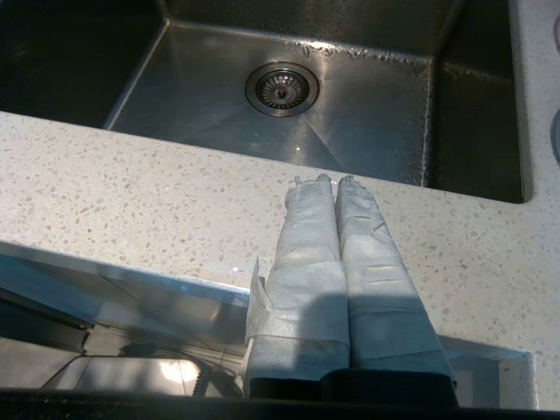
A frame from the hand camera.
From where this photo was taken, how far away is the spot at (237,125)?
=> Approx. 572 millimeters
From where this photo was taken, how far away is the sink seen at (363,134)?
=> Approx. 558 millimeters
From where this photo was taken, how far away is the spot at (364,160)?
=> Approx. 539 millimeters
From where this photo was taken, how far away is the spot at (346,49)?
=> Approx. 634 millimeters
